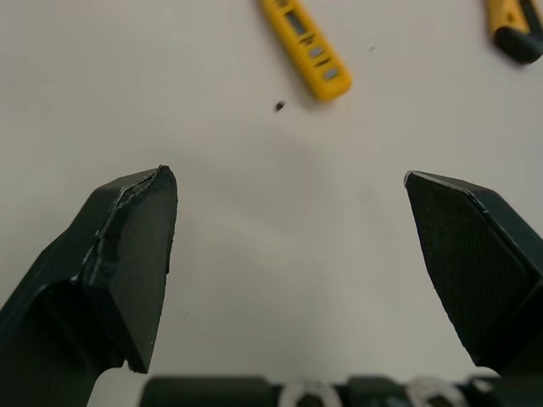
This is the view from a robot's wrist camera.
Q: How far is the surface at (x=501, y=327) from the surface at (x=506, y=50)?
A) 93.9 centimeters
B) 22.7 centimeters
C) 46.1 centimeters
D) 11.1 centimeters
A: B)
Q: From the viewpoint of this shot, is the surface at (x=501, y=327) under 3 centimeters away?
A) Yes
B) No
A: B)
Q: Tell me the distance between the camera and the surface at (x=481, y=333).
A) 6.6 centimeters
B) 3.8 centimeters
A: A)
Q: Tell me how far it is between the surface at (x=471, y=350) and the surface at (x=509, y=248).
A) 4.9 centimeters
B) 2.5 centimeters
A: B)
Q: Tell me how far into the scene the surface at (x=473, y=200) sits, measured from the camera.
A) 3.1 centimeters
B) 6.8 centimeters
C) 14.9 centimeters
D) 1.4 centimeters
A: B)
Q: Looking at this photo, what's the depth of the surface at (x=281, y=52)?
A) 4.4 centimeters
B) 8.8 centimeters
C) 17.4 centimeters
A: C)
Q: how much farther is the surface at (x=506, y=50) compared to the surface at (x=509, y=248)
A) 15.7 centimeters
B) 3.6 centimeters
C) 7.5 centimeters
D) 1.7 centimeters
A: A)
